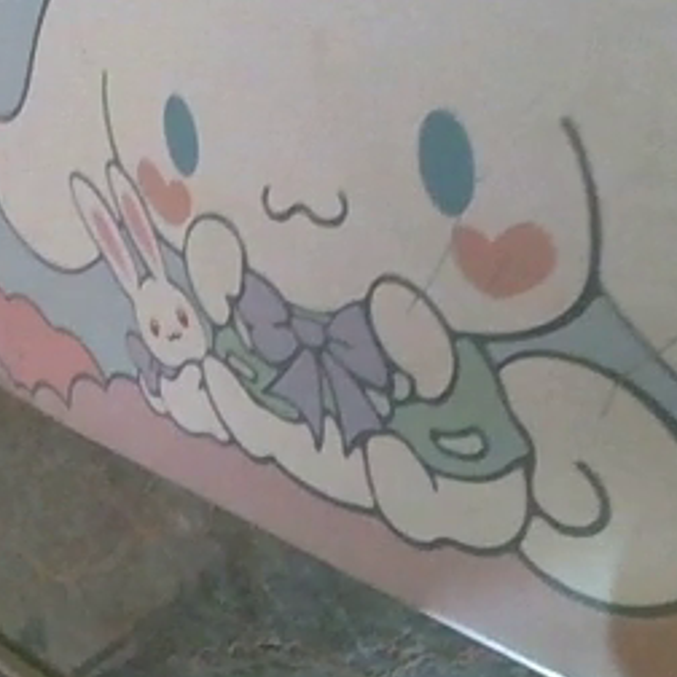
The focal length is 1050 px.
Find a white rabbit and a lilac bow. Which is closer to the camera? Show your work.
White rabbit: at (167, 342), depth ≈ 12.4 cm
Lilac bow: at (329, 361), depth ≈ 10.1 cm
Comparison: 10.1 < 12.4
Closer: lilac bow
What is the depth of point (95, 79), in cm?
11.6
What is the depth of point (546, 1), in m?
0.07
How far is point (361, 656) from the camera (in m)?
0.25
